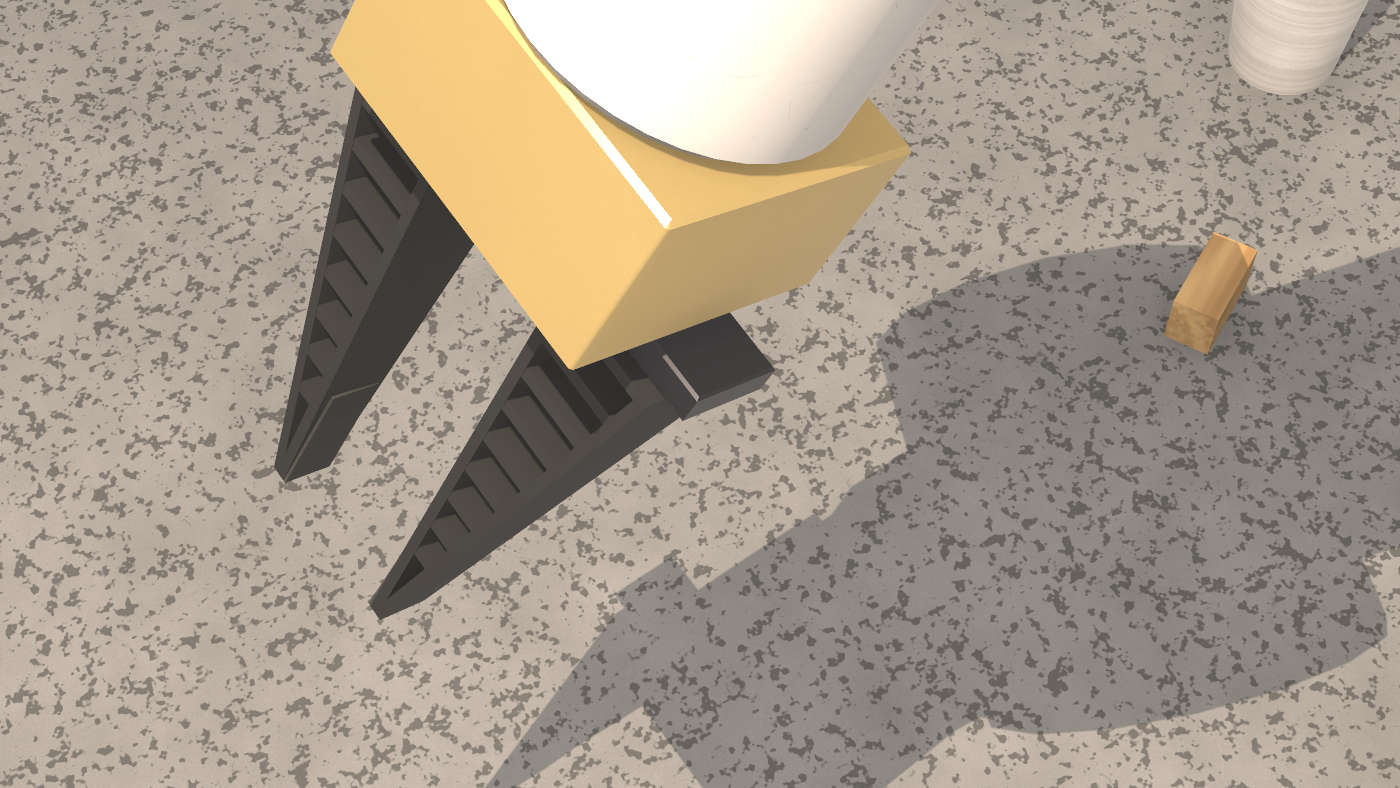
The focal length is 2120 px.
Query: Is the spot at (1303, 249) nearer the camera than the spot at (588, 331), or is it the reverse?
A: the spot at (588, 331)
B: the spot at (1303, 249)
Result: A
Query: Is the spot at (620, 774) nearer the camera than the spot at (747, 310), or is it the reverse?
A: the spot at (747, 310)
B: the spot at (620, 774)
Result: B
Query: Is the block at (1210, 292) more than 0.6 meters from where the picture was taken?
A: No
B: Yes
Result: B
